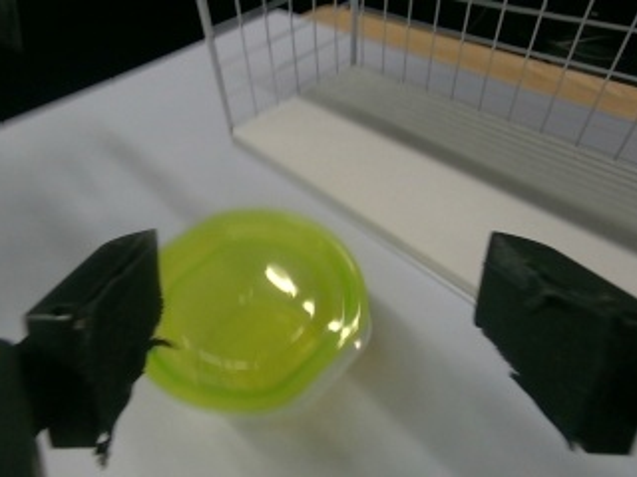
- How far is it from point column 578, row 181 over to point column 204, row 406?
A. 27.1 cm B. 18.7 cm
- A
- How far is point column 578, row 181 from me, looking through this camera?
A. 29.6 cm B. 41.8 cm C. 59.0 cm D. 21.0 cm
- A
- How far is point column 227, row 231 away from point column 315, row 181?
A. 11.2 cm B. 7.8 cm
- A
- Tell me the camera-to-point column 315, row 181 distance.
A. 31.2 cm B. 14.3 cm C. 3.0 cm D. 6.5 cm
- A
